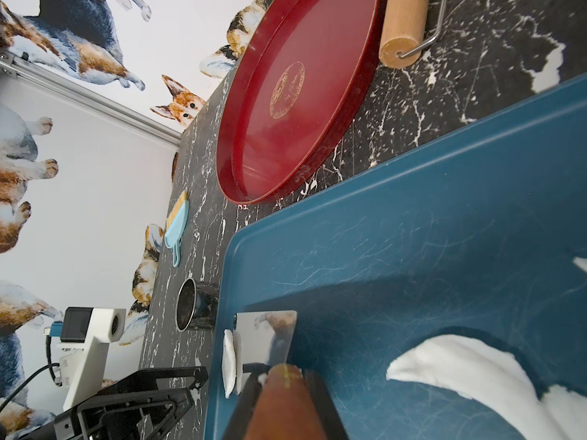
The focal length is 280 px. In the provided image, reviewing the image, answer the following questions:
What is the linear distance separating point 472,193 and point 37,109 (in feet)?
2.919

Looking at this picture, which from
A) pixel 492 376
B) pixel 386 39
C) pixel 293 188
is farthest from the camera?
pixel 293 188

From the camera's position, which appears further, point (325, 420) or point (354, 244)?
point (354, 244)

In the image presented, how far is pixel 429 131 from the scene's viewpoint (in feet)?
0.651

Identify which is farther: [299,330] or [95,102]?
[95,102]

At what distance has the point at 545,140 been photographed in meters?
0.142

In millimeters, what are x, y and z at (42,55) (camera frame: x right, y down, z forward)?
(-565, -346, 615)

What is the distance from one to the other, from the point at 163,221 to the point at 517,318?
811 millimetres

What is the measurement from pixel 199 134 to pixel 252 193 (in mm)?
359

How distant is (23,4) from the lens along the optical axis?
521 millimetres

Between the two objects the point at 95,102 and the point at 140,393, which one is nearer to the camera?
the point at 140,393

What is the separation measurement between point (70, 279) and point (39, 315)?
0.278 feet

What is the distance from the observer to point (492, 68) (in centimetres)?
17.7

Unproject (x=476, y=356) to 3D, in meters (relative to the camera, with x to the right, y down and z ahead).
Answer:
(0.088, 0.062, 0.133)

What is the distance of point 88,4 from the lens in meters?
0.518

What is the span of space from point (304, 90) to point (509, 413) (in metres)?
0.323

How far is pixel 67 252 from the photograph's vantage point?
62.1 centimetres

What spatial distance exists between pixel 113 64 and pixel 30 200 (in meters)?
0.343

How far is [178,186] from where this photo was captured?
0.695 metres

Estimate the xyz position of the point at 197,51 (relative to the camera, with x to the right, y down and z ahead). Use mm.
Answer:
(-206, -336, 597)

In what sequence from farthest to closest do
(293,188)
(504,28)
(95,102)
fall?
(95,102) > (293,188) > (504,28)

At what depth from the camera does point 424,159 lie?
188 millimetres

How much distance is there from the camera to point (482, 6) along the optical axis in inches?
7.59
